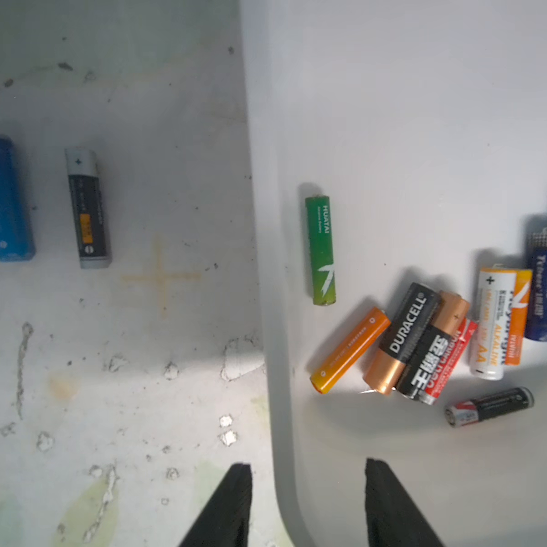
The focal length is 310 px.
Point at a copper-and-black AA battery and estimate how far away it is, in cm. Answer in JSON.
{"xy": [434, 344], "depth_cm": 13.5}
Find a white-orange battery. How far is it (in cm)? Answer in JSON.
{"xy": [495, 278], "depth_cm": 13.6}
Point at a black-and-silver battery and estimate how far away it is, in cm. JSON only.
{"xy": [90, 230], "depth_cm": 11.7}
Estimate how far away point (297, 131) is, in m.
0.12
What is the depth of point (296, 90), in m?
0.12
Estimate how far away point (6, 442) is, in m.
0.14
